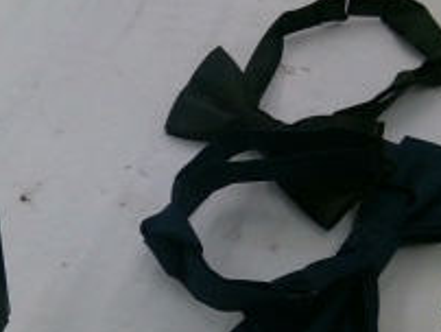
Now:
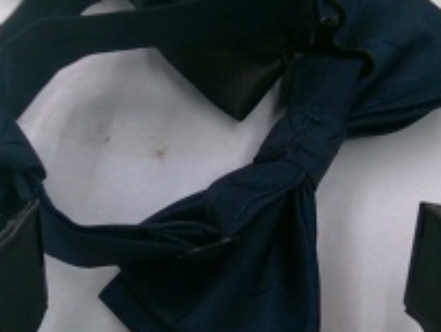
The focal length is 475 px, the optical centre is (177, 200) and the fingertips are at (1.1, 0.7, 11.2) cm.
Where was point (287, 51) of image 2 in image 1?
[361, 186]
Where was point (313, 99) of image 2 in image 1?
[376, 216]
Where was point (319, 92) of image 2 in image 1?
[380, 212]
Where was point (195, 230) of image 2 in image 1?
[294, 286]
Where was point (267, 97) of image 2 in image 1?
[348, 215]
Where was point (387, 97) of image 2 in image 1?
[432, 218]
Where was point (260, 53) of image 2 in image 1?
[344, 187]
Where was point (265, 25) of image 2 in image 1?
[345, 169]
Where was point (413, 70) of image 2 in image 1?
out of view
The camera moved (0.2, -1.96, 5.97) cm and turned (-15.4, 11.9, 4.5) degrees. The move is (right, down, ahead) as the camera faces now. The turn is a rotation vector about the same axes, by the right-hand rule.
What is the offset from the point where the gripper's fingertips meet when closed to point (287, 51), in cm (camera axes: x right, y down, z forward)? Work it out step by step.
In image 1: (361, 186)
Lens distortion: small
Corrected for the turn = (361, 186) rotated by (15.4, -11.9, -4.5) degrees = (253, 48)
Disparity in x = 253 − 287 = -34 px
Pixels from centre = 253 − 177 = 76 px
Depth = (focal length × move right − pixels from centre × move ahead) ÷ disparity = (475 × 0.2 − 76 × 5.97) ÷ (-34) = (95 − 453.72) ÷ (-34) = -358.72 ÷ (-34) = 10.6 cm
Right of the camera = (x − centre x) × depth ÷ focal length = (287 − 177) × 10.6 ÷ 475 = 2.5 cm
Down from the camera = (y − centre y) × depth ÷ focal length = (51 − 200) × 10.6 ÷ 475 = -3.3 cm
From the fingertips = (right, down, depth) − fingertips = (2.5, -3.3, 10.6) − (1.1, 0.7, 11.2) = (1.4, -4.0, -0.6) cm
Would the fingertips close on that exact spot? no
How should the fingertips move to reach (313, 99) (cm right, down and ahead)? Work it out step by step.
In image 1: (376, 216)
Lens distortion: small
Corrected for the turn = (376, 216) rotated by (15.4, -11.9, -4.5) degrees = (267, 77)
Disparity in x = 267 − 313 = -46 px
Pixels from centre = 267 − 177 = 90 px
Depth = (focal length × move right − pixels from centre × move ahead) ÷ disparity = (475 × 0.2 − 90 × 5.97) ÷ (-46) = (95 − 537.3) ÷ (-46) = -442.3 ÷ (-46) = 9.6 cm
Right of the camera = (x − centre x) × depth ÷ focal length = (313 − 177) × 9.6 ÷ 475 = 2.7 cm
Down from the camera = (y − centre y) × depth ÷ focal length = (99 − 200) × 9.6 ÷ 475 = -2.0 cm
From the fingertips = (right, down, depth) − fingertips = (2.7, -2.0, 9.6) − (1.1, 0.7, 11.2) = (1.6, -2.7, -1.6) cm
Would the fingertips close on that exact spot? no
